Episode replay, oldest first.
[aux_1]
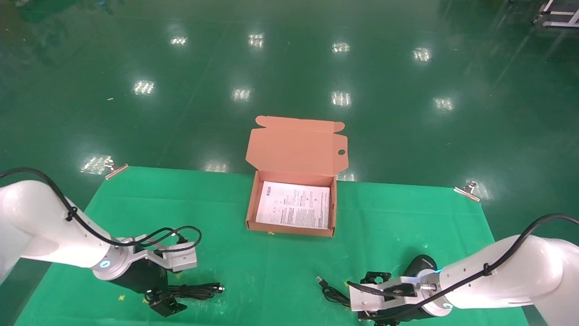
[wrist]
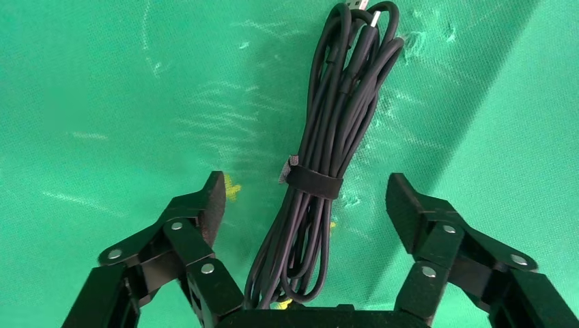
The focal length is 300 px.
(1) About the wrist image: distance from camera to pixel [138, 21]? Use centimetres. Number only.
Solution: 15.5
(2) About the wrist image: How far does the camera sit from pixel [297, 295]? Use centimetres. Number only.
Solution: 17.0
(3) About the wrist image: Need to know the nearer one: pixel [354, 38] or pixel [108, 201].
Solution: pixel [354, 38]
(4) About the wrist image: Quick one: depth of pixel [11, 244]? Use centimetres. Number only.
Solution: 18.1
